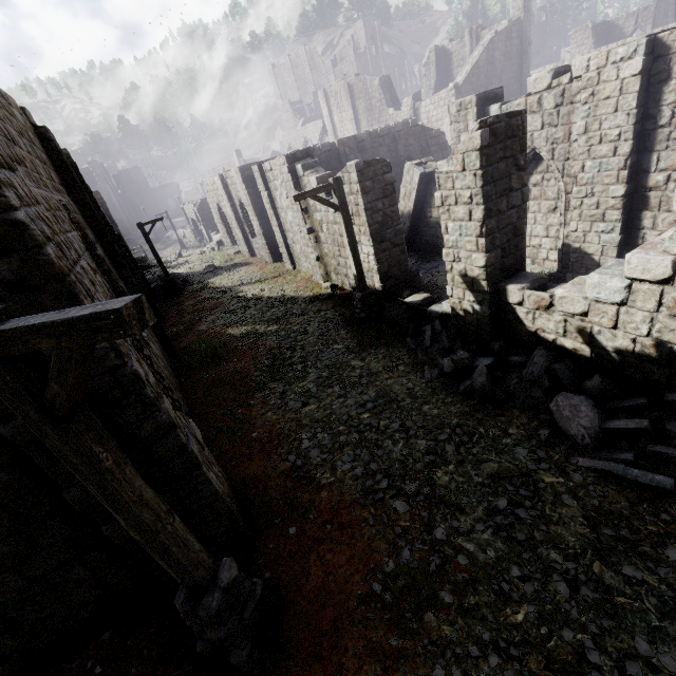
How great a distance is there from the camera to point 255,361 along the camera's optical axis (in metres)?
11.4

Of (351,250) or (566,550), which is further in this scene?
(351,250)

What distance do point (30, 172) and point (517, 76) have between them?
40.3 m

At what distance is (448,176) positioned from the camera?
23.7 ft

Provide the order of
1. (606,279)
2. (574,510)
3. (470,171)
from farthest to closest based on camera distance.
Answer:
(470,171)
(606,279)
(574,510)

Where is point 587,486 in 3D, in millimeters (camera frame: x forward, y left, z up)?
(5172, -3822, -2271)

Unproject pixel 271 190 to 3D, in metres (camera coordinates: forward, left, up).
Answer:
(18.52, 3.62, 8.07)

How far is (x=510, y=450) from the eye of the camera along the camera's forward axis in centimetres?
605

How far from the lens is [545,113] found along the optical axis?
9906 millimetres

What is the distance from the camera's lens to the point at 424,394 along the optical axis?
793cm

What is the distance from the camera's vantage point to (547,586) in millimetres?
4203

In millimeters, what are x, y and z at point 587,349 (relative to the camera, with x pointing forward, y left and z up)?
(6539, -4833, -215)

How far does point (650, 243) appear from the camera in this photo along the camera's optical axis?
5.32m

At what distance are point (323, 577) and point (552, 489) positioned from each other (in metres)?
3.74

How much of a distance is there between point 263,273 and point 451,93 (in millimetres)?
22941

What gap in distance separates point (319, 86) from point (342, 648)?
79665mm

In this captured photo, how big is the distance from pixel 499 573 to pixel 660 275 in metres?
4.85

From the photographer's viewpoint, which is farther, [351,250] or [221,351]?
[221,351]

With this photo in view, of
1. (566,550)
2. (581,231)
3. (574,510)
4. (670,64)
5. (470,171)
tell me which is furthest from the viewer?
(581,231)

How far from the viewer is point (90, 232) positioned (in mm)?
9680

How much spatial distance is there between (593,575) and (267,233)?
22831mm

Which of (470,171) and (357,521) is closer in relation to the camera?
(357,521)

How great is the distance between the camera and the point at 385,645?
4.07 meters
